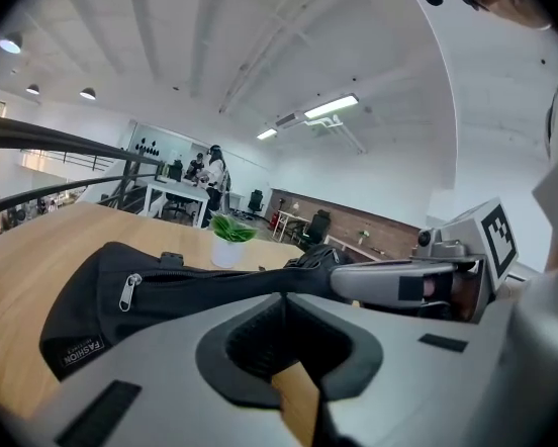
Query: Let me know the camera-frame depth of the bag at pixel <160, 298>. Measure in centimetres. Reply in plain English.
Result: The distance from the camera to the bag at pixel <160, 298> is 10.2cm.
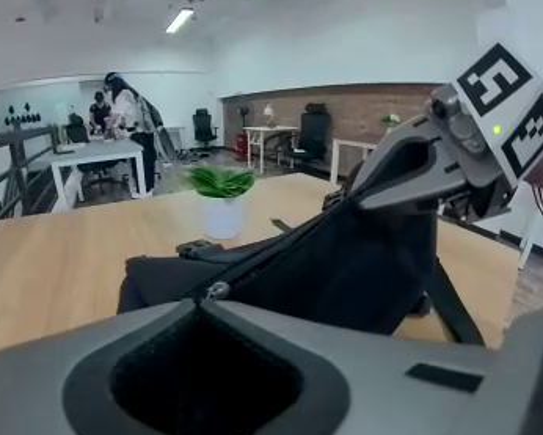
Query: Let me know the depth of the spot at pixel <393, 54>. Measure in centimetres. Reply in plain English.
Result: The distance from the camera to the spot at pixel <393, 54> is 251.7cm.
